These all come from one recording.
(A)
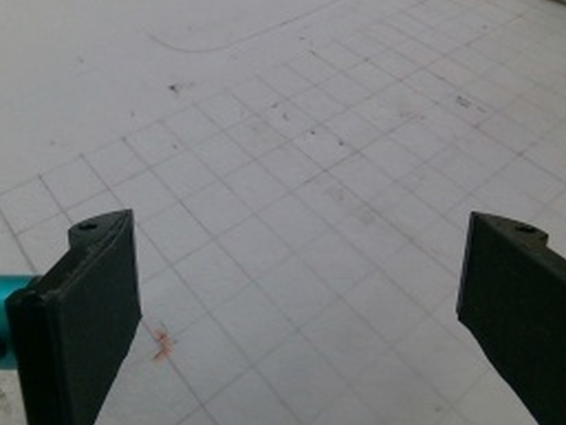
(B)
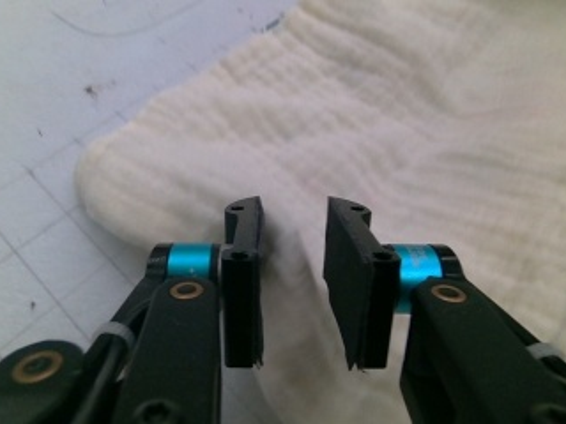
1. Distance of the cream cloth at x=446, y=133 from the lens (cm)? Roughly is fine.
Approx. 16cm
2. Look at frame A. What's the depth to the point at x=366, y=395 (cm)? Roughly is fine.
Approx. 15cm
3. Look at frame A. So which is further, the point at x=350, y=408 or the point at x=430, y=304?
The point at x=430, y=304
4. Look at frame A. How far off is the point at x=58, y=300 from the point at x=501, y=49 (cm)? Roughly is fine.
Approx. 30cm
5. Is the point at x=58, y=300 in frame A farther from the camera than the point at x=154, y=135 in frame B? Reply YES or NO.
NO
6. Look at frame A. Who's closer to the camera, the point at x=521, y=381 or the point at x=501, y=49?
The point at x=521, y=381
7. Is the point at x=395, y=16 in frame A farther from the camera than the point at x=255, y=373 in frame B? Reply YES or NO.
YES
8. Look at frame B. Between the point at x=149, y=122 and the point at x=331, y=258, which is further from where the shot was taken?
The point at x=149, y=122
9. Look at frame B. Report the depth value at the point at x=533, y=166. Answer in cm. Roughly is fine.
Approx. 15cm
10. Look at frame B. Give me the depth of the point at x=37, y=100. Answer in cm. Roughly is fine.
Approx. 15cm
